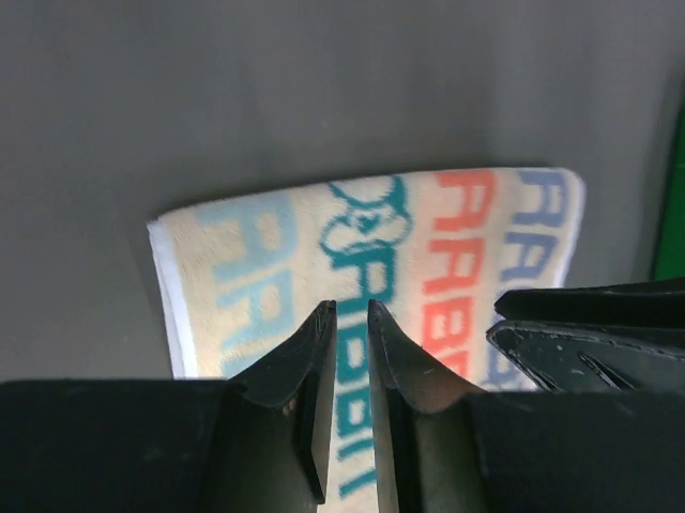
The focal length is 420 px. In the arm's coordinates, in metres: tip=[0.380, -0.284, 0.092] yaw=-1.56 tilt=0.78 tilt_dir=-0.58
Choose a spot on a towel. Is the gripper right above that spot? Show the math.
Towel: pixel (429, 243)
Spot straight below the gripper: (287, 268)
Error right in the image ≈ 0.086 m
Error up in the image ≈ 0.003 m
Image right, in the arm's axes = (cos(yaw), sin(yaw)) = (cos(-1.56), sin(-1.56)) = (0.011, -1.000)
Image up, in the arm's axes = (-sin(yaw), cos(yaw)) = (1.000, 0.011)
Move = error right · image right + error up · image up = 0.086 · (0.011, -1.000) + 0.003 · (1.000, 0.011) = (0.004, -0.086) m
Goal = tip + move = (0.380, -0.284) + (0.004, -0.086) = (0.384, -0.370) m
Length of the move = √(0.004² + (-0.086)²) = 0.086 m
Lined up (within 0.02 m)? 0.086 ≥ 0.02, so no
